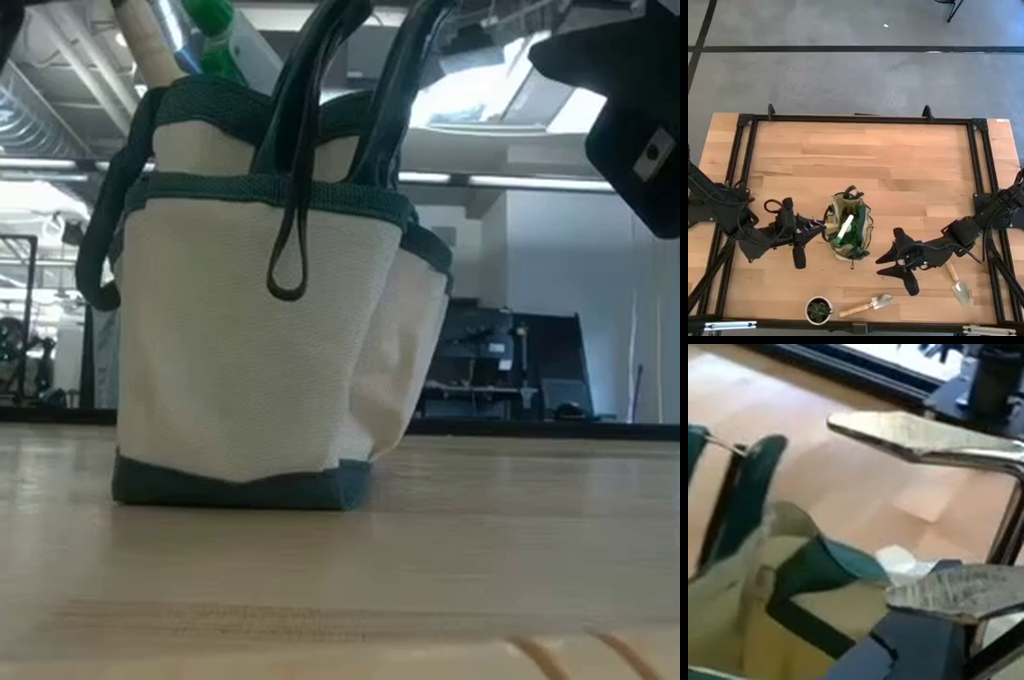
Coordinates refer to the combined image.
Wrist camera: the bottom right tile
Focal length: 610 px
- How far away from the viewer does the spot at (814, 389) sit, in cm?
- 70.9 centimetres
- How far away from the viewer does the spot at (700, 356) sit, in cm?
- 72.7 centimetres
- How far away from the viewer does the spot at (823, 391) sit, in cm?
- 70.8 centimetres
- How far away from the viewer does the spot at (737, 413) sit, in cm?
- 62.8 centimetres
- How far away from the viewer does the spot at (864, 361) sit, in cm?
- 76.3 centimetres
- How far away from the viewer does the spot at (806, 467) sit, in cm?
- 56.5 centimetres
